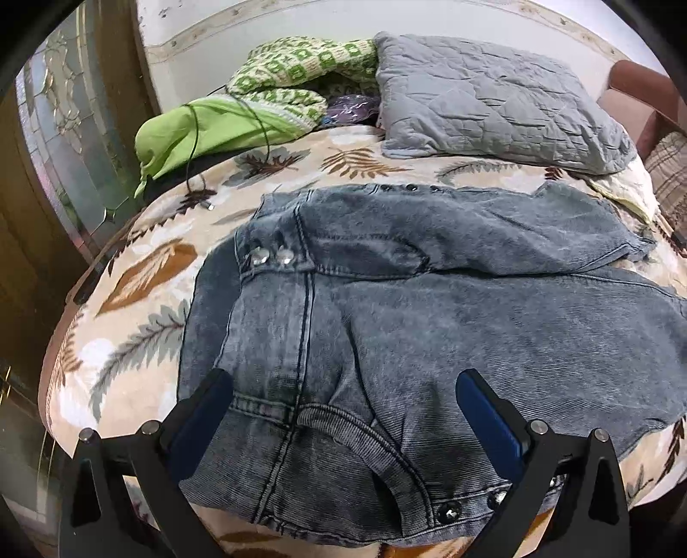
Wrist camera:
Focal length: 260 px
[request] How far would I have to move to get from point [228, 249] to the jeans at pixel [386, 326] in a straight line?
1) 70.5 cm
2) 33.9 cm
3) 7.8 cm
4) 16.3 cm
[reply] 4)
[request] Measure how far point [308, 308] and point [503, 255] are from each other.
1) 8.1 cm
2) 16.4 cm
3) 33.6 cm
4) 3.9 cm
[reply] 2)
[request] Distance between point [436, 483] and point [261, 297] please
1) 10.8 cm
2) 6.9 cm
3) 16.8 cm
[reply] 3)
